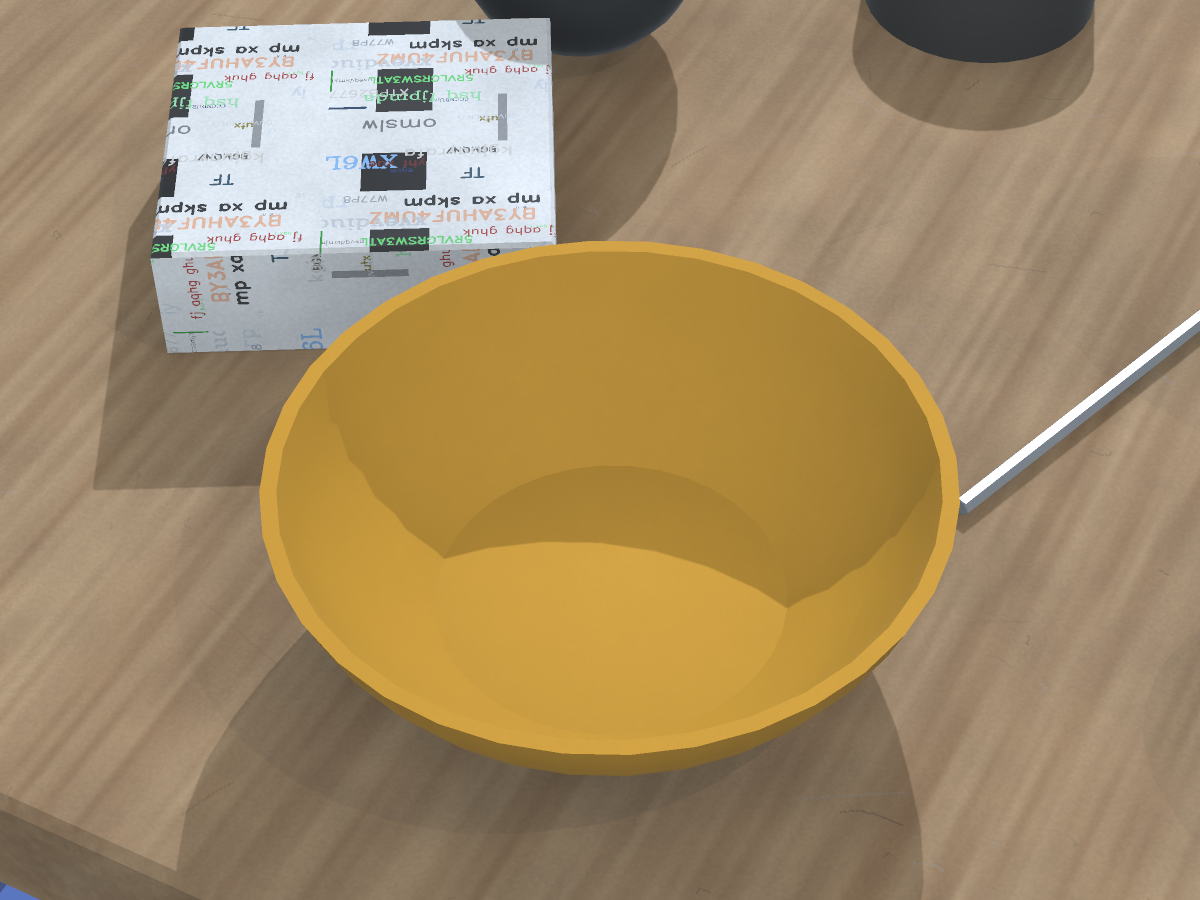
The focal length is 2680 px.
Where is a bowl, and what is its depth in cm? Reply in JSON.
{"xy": [609, 505], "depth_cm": 51.3}
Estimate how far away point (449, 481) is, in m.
0.511
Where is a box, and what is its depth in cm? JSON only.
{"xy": [344, 171], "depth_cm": 54.5}
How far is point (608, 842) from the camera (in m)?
0.464
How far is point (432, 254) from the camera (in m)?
0.530
